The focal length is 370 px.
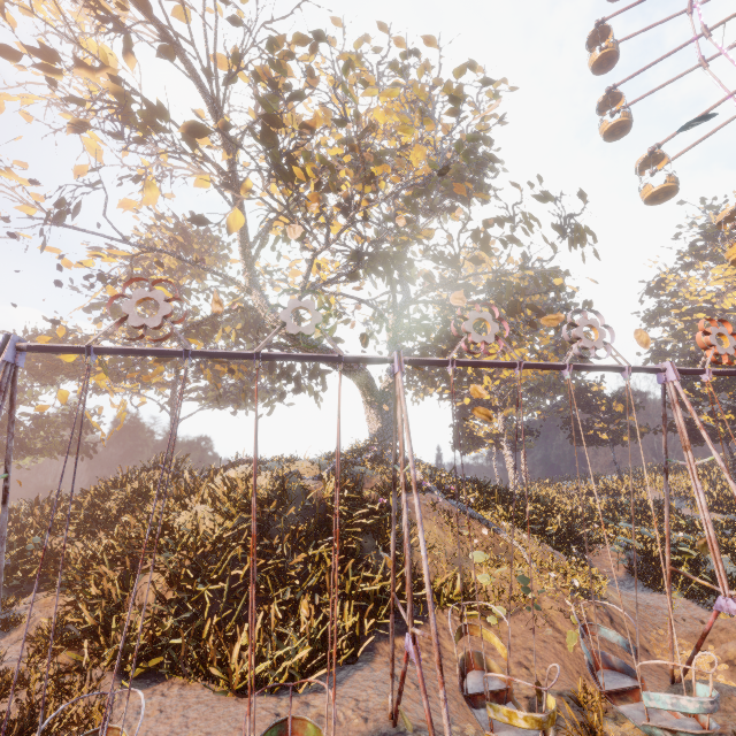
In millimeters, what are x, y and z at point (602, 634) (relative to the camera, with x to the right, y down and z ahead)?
(4797, 5457, 7543)

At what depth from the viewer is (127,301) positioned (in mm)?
6027

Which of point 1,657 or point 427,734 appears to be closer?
point 427,734

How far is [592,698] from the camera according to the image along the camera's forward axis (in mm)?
7301

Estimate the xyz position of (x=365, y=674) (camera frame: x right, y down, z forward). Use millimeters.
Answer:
(-62, 6575, 7895)

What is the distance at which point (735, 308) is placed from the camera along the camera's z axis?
186 feet

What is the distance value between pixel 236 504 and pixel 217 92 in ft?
55.8

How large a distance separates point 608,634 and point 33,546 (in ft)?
66.0

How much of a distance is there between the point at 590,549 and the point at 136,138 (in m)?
26.0

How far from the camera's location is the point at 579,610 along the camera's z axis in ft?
33.0

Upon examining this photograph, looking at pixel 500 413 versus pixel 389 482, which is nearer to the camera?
pixel 389 482

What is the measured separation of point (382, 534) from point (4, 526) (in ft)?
31.1

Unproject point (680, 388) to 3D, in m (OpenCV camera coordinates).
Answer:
(6.45, 0.42, 7.61)

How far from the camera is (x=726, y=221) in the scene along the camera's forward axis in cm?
1889

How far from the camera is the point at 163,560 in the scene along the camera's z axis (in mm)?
10289

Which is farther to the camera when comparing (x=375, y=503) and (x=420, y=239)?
(x=420, y=239)

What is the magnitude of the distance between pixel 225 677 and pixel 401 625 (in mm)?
4543

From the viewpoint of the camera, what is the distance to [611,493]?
35.6 metres

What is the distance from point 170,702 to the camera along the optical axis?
23.5 ft

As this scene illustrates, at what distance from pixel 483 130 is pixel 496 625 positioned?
1168 inches

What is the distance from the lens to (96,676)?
303 inches

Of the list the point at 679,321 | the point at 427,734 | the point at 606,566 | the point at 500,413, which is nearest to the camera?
the point at 427,734

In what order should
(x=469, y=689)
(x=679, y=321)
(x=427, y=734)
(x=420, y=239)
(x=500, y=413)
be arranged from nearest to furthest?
(x=427, y=734) → (x=469, y=689) → (x=420, y=239) → (x=500, y=413) → (x=679, y=321)
